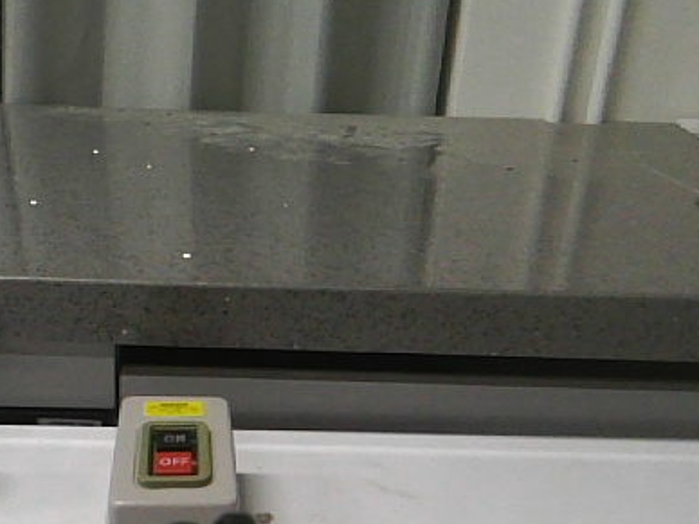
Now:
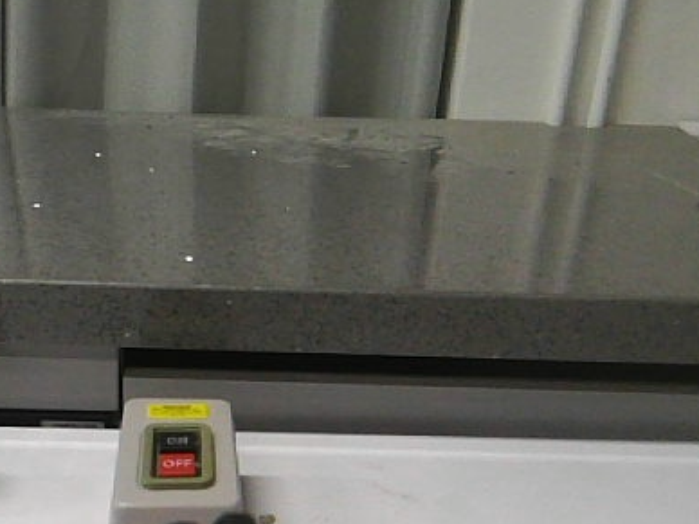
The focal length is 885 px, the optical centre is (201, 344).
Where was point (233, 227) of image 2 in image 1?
[230, 224]
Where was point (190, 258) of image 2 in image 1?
[187, 255]
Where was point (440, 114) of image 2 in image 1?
[439, 111]
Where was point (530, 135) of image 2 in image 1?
[529, 132]
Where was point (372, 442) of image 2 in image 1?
[369, 439]
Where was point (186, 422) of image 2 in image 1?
[183, 420]
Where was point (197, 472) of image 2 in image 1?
[194, 470]
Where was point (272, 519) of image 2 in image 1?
[270, 517]
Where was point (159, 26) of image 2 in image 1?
[157, 22]
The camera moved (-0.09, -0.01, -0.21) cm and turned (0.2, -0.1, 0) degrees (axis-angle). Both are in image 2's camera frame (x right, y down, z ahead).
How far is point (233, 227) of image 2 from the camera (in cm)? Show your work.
Same point in image 1: (230, 224)
Lens distortion: small
Corrected for the turn = (230, 224) rotated by (-0.2, 0.1, 0) degrees = (232, 227)
Shift in x = 232 - 233 = -1 px, too small to triangulate
Depth ≈ 61.8 cm
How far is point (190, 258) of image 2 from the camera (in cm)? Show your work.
Same point in image 1: (187, 255)
Lens distortion: small
Corrected for the turn = (187, 255) rotated by (-0.2, 0.1, 0) degrees = (189, 258)
Shift in x = 189 - 190 = -1 px, too small to triangulate
Depth ≈ 55.2 cm
